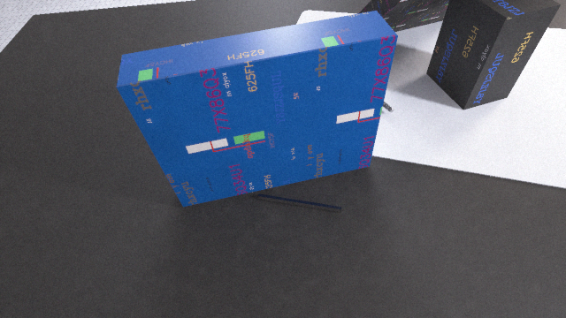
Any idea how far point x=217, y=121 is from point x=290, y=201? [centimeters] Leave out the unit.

11.4

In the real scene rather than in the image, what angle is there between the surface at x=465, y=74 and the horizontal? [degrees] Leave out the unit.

90

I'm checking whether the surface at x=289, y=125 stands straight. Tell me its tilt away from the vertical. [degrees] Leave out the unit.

0

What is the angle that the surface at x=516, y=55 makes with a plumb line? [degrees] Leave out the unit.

0

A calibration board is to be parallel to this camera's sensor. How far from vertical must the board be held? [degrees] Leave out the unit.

50

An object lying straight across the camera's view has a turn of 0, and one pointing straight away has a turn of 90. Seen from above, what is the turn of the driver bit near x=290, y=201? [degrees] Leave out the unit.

13

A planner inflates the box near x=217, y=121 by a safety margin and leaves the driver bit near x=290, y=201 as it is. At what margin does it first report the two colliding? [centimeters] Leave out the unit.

0.5

